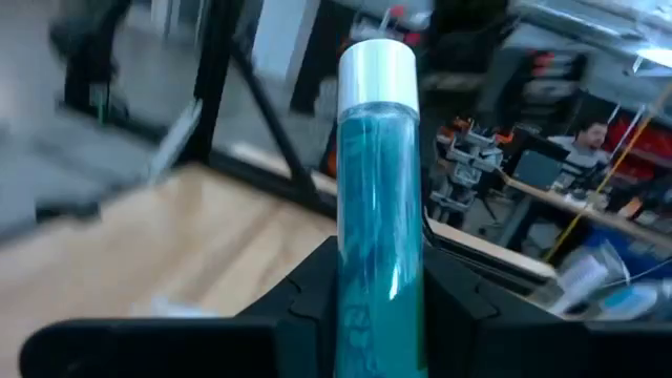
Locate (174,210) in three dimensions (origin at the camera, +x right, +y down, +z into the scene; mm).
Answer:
(-231, 29, 477)

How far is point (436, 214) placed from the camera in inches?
87.77

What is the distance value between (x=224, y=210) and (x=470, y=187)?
1.89 m

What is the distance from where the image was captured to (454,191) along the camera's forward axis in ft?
7.07

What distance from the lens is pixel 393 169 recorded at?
7.8 cm

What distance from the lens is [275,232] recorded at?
19.94 inches

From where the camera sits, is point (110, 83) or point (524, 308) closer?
point (524, 308)

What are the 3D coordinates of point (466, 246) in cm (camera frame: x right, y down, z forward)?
(24.6, 10.6, 64.2)

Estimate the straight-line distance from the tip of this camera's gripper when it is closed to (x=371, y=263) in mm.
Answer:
37

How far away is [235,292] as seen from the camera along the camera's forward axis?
0.37 m

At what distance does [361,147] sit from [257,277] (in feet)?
1.17

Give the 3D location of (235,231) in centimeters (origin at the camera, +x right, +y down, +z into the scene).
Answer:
(-14.4, 5.8, 47.6)

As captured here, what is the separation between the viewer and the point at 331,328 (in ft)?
0.23

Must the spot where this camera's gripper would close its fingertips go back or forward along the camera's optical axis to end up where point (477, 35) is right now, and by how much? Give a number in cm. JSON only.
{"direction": "forward", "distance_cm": 15.3}

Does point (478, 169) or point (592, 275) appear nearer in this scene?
point (592, 275)

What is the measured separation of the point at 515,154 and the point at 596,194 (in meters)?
0.68

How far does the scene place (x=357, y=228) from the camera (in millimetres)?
76

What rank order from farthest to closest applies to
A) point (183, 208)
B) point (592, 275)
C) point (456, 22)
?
point (183, 208) > point (456, 22) > point (592, 275)

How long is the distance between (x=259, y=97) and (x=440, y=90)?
0.34m

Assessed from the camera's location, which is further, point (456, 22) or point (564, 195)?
point (564, 195)

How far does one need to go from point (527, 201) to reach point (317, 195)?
2.14m

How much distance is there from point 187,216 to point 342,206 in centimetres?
44.5

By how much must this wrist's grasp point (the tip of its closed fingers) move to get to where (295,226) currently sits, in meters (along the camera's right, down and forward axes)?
(-0.078, 0.039, 0.437)

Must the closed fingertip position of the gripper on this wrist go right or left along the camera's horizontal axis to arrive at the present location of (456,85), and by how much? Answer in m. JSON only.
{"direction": "right", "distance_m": 0.085}

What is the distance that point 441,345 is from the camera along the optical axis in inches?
2.84

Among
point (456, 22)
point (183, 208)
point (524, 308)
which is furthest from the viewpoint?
point (183, 208)

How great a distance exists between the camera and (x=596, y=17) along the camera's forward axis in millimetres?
3757
